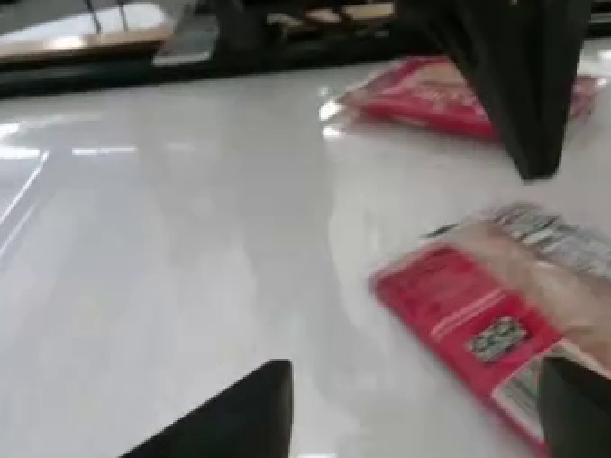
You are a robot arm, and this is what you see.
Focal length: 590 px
Q: The popcorn bags at (606, 330) — how far ahead of the fingertips along the approach axis in meters? Number only.
A: 0.118
Q: is the popcorn bags at (606, 330) more right than the gripper fingers
A: Yes.
